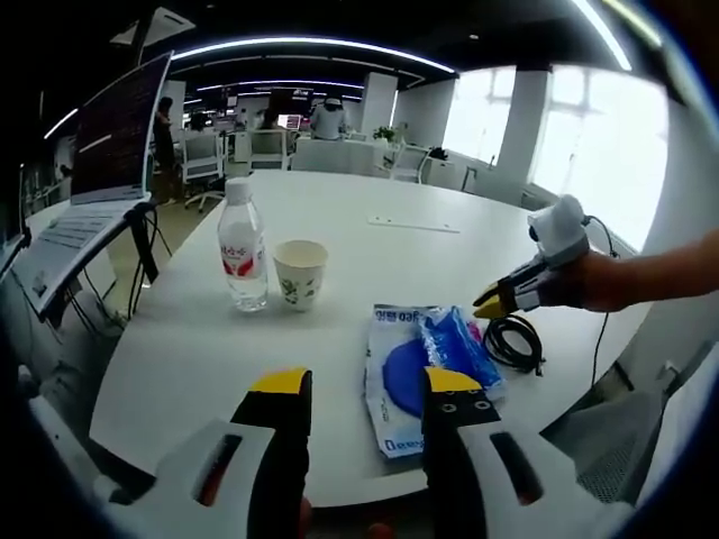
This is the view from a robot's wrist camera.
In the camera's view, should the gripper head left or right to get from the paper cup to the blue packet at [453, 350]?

Right.

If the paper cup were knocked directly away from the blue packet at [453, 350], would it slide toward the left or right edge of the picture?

Left.

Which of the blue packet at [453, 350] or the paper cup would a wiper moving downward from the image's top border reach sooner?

The paper cup.

